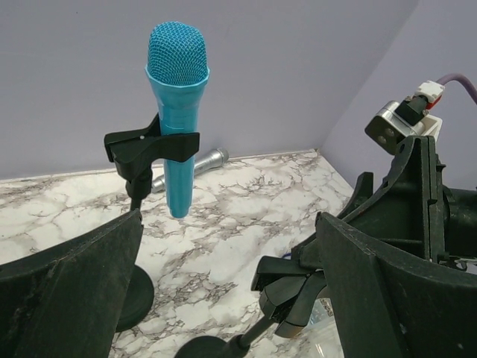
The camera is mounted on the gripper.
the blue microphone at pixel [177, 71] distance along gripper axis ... 0.117 meters
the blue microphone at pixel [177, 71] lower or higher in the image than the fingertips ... higher
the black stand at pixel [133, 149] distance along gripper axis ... 0.101 meters
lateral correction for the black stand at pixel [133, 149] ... left
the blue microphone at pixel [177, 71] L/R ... left
